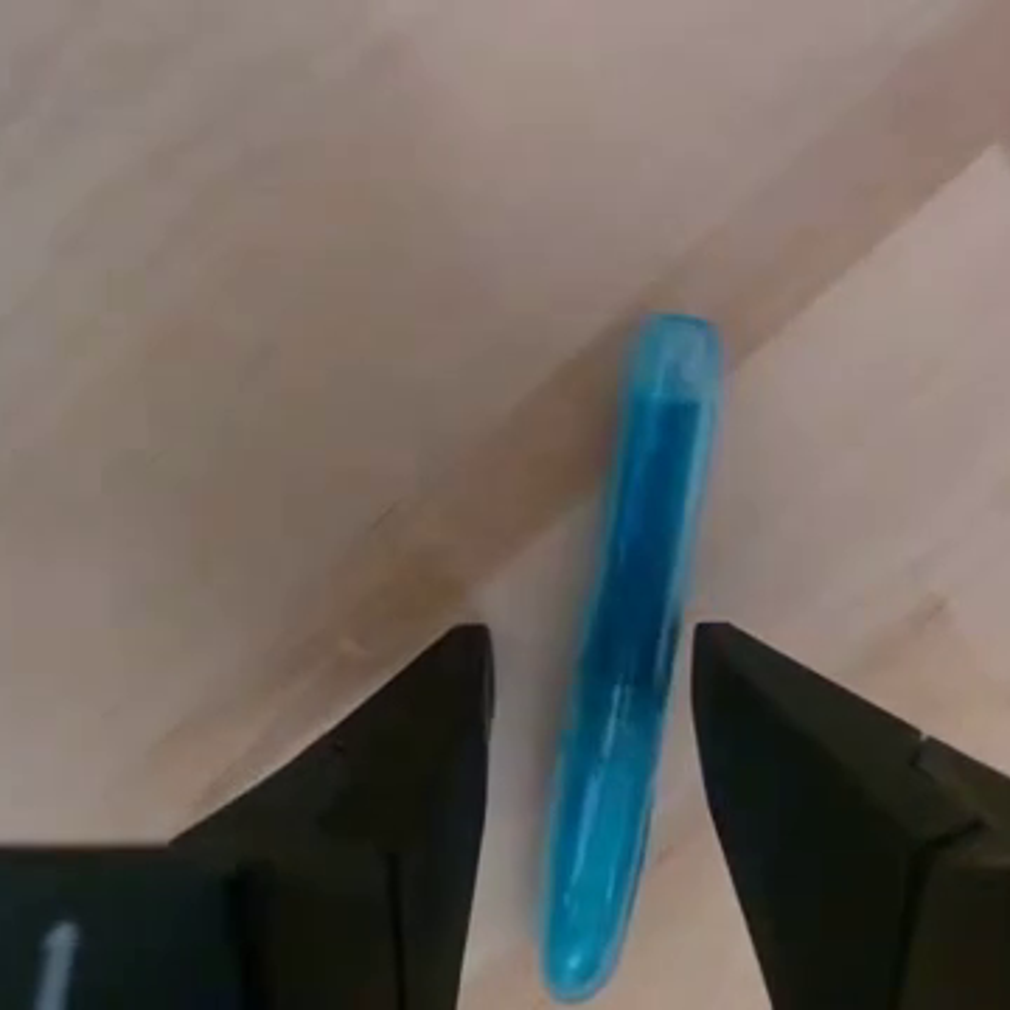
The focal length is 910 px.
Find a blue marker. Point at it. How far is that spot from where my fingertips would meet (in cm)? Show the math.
Where the fingertips would meet: at (596, 672), depth: about 11.0 cm
Blue marker: at (624, 632), depth: about 10.2 cm
Ahead = object depth - fingertip depth = 10.2 - 11.0 = -0.8 cm
Right of the fingertips: about 0.2 cm
Down from the fingertips: about -0.6 cm
Distance = sqrt(ahead^2 + right^2 + down^2) = sqrt((-0.8)^2 + 0.2^2 + (-0.6)^2) = 1.0 cm
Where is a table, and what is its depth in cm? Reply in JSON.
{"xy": [29, 335], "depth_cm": 8.3}
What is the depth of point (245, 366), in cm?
8.9
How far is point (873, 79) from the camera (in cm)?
9.3
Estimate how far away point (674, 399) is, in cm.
9.5
